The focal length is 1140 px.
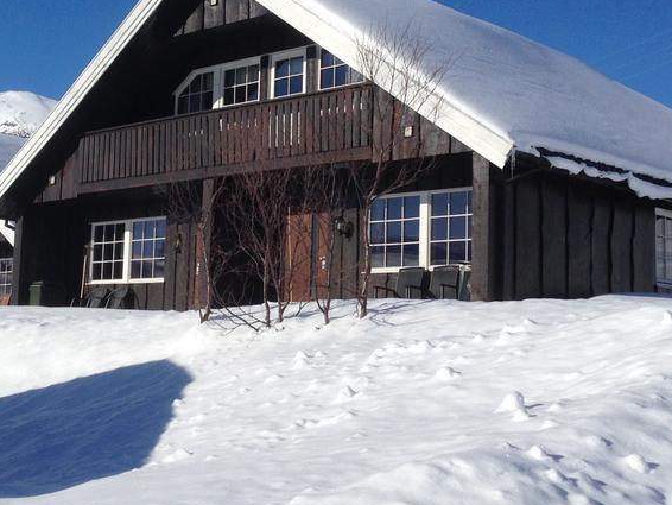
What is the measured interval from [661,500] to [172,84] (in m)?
14.5

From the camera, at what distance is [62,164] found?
62.9ft

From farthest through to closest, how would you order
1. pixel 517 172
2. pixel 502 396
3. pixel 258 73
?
1. pixel 258 73
2. pixel 517 172
3. pixel 502 396

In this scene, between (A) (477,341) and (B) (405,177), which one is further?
(B) (405,177)

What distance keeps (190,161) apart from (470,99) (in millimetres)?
5241

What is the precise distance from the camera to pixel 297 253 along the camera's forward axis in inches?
653

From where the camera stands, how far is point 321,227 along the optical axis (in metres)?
16.6

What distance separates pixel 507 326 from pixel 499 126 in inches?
114

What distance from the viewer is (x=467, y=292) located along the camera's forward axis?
49.2 feet

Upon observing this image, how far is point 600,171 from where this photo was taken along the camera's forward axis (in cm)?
1421

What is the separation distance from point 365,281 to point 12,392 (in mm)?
4238

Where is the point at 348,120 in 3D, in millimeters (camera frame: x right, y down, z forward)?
(162, -1727, 14913)

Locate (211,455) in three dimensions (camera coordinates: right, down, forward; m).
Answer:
(-0.88, 1.43, 8.12)

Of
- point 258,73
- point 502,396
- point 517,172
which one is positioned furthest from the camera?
point 258,73

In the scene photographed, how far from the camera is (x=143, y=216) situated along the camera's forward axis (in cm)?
1956

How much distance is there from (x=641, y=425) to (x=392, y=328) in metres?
4.94

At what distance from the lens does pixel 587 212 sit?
1557 cm

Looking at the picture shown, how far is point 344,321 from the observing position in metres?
12.5

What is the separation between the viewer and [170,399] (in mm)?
10850

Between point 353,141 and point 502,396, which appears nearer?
point 502,396

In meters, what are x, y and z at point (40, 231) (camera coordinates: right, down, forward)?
(-5.29, -0.37, 20.06)

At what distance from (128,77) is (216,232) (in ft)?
10.6
